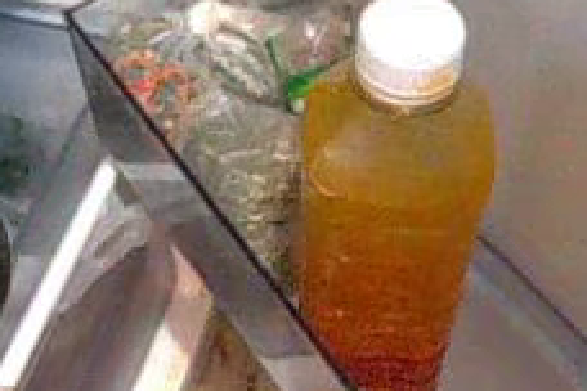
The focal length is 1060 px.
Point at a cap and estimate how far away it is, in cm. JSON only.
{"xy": [410, 29], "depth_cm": 28.7}
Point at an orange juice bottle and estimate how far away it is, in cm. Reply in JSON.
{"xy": [397, 127], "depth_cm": 30.6}
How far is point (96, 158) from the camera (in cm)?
53.8
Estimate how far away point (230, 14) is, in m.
0.445
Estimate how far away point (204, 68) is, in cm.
43.2
